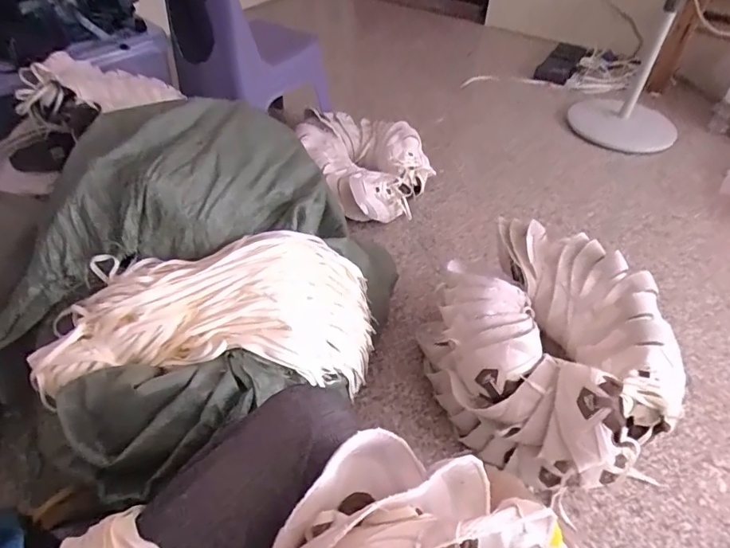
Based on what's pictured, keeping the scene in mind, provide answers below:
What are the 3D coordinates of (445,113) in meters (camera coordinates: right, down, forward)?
(0.291, -0.577, 1.696)

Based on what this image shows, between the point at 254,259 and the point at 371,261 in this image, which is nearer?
the point at 254,259

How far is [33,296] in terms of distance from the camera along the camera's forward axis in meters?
0.67

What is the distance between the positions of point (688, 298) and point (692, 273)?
8.4 centimetres

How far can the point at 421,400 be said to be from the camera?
95.7 centimetres

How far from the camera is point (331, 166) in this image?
1237 millimetres

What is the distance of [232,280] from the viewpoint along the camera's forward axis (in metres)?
0.69

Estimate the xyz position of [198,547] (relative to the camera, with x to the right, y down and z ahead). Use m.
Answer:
(-0.138, 0.227, 0.392)

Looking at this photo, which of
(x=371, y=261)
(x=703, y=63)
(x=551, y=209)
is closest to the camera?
(x=371, y=261)

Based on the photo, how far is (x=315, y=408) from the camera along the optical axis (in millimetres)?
459

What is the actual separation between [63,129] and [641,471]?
1.35 metres

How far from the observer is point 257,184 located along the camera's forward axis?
0.77 metres

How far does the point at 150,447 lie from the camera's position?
0.56m

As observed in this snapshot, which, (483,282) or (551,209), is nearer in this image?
(483,282)

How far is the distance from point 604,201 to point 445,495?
3.821 ft

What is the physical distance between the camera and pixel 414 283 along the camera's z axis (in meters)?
1.15

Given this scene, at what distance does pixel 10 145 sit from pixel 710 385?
157.4 cm

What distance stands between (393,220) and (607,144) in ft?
2.59

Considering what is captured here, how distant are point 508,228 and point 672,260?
0.59m

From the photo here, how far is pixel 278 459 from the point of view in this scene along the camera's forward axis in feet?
1.38

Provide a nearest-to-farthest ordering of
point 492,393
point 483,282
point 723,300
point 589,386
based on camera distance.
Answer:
point 589,386 → point 492,393 → point 483,282 → point 723,300

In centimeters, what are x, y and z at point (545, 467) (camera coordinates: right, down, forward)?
(28.9, 31.0, 75.5)

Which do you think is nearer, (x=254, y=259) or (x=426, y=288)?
(x=254, y=259)
